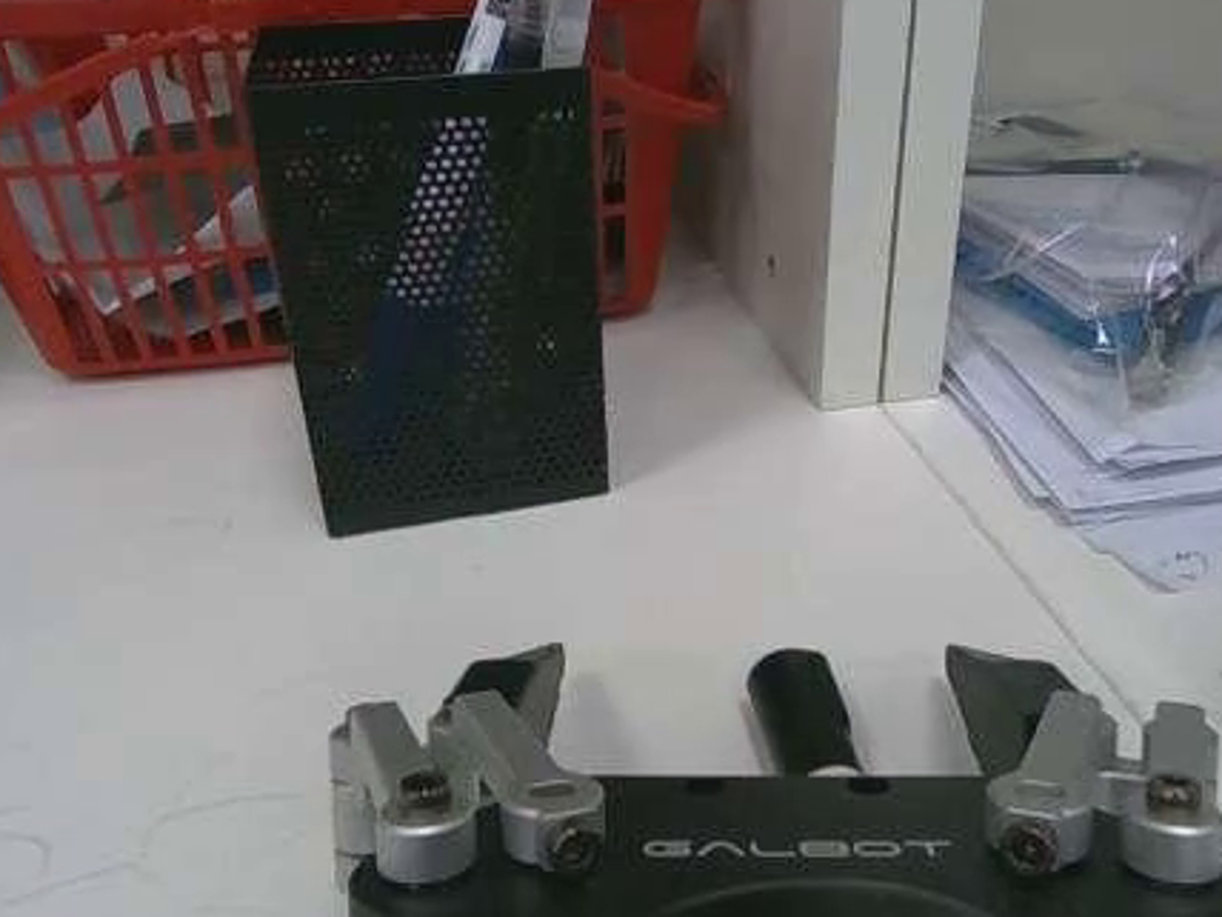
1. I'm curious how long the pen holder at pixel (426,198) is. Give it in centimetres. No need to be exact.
13 cm
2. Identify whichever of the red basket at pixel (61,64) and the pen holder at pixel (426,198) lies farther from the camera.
the red basket
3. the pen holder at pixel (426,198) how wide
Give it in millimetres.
68 mm
